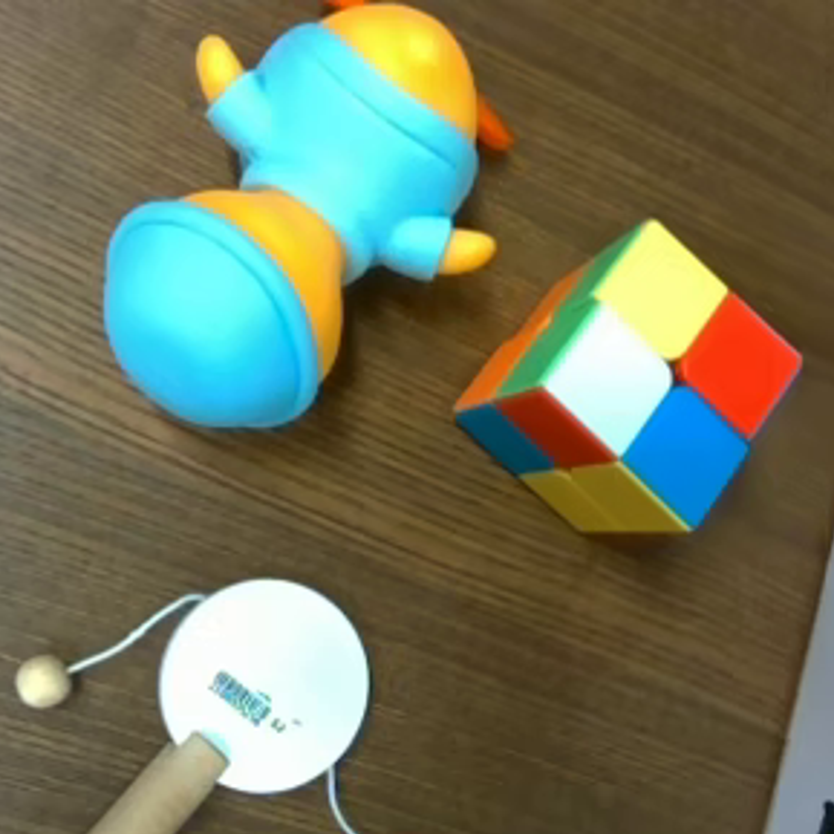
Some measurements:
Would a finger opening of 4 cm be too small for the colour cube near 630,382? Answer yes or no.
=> yes
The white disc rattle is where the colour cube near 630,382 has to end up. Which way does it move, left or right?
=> left
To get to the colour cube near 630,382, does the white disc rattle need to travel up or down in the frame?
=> up
